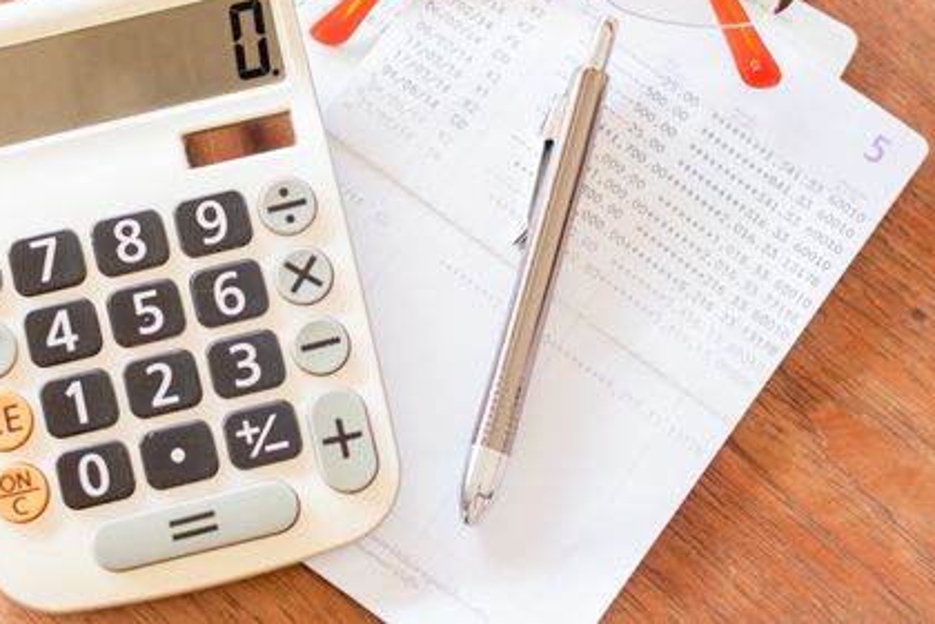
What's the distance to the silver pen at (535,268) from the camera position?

approx. 21.5 inches

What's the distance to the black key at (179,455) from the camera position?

approx. 20.6 inches

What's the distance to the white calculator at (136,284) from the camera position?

approx. 20.9 inches

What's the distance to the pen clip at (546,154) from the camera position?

approx. 21.8 inches

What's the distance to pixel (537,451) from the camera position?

approx. 21.7 inches

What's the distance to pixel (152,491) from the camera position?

approx. 20.7 inches

